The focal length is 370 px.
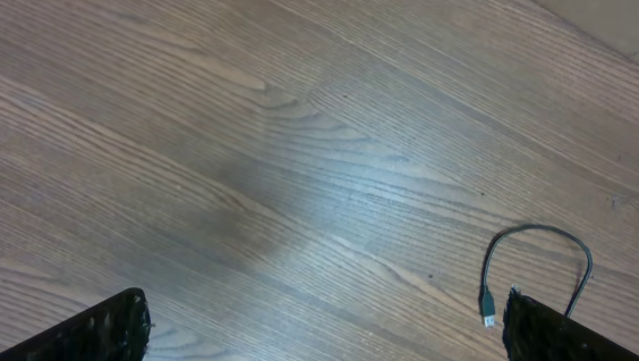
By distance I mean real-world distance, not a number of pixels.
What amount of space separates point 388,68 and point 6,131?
1.362 feet

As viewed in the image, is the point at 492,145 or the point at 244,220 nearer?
the point at 244,220

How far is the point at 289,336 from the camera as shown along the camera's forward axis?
0.415 meters

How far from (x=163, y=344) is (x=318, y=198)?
23.0cm

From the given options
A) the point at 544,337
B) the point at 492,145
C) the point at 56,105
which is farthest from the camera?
the point at 492,145

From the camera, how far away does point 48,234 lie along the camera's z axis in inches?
15.38

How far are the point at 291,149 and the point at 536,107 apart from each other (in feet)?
1.027

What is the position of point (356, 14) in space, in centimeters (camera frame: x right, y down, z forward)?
(4.4, -19.5, 43.1)

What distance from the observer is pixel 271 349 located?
41.3 cm

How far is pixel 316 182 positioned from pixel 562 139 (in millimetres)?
320

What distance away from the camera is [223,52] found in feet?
1.357

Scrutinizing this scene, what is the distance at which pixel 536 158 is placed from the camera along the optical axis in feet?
1.483

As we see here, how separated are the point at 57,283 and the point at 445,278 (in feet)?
1.404

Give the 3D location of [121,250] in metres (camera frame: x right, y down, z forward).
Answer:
(-0.210, 0.074, 0.398)

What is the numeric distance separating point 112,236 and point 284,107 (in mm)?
231

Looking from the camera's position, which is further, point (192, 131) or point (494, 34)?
point (494, 34)

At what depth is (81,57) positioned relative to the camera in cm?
39.8

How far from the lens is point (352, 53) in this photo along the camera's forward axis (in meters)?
0.430

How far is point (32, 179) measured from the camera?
1.280ft

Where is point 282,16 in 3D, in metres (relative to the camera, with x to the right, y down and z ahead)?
(-0.042, -0.187, 0.422)

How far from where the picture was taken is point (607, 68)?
46.6cm

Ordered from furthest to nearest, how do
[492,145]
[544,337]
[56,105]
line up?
[492,145] → [56,105] → [544,337]

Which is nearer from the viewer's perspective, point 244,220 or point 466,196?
point 244,220
